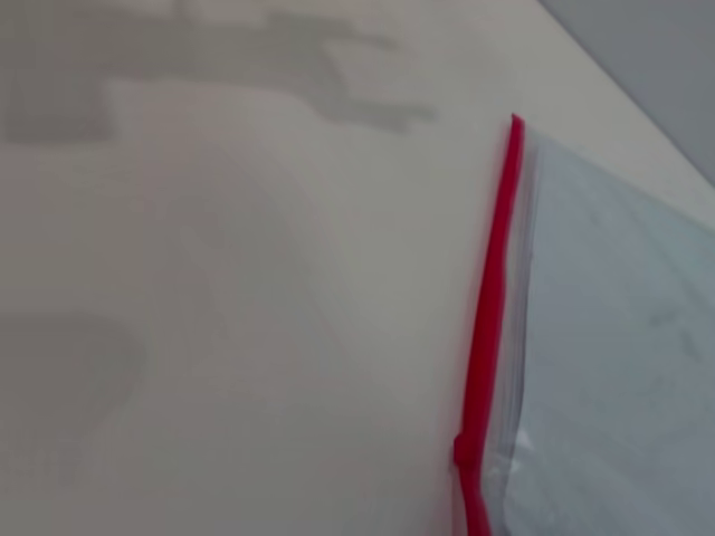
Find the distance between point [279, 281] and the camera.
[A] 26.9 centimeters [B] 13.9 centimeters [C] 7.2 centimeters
[A] 26.9 centimeters
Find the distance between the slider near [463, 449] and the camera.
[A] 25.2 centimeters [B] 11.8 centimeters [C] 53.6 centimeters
[A] 25.2 centimeters
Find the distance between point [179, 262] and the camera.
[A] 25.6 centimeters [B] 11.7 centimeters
[A] 25.6 centimeters
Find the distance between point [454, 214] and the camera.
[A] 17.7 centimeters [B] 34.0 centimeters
[B] 34.0 centimeters
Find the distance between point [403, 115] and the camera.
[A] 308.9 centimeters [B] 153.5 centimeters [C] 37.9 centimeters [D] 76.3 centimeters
[C] 37.9 centimeters
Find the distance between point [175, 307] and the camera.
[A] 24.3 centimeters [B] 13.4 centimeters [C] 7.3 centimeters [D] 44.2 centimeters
[A] 24.3 centimeters
